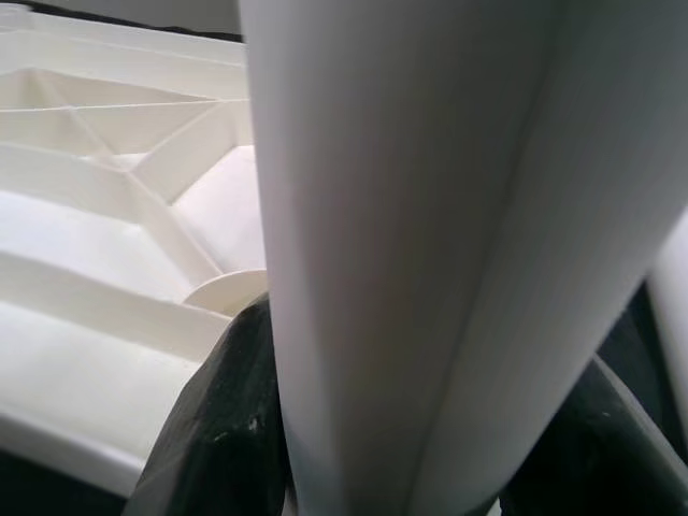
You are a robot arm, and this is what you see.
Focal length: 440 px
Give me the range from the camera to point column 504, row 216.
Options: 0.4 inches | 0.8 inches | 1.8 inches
1.8 inches
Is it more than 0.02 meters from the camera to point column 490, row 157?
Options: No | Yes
Yes
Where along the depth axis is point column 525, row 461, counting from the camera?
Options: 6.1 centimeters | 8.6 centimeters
6.1 centimeters
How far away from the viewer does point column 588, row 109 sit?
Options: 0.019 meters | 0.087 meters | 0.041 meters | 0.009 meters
0.041 meters
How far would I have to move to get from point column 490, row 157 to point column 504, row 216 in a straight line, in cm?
0.7 centimeters.
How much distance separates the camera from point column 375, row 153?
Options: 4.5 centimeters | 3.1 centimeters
4.5 centimeters
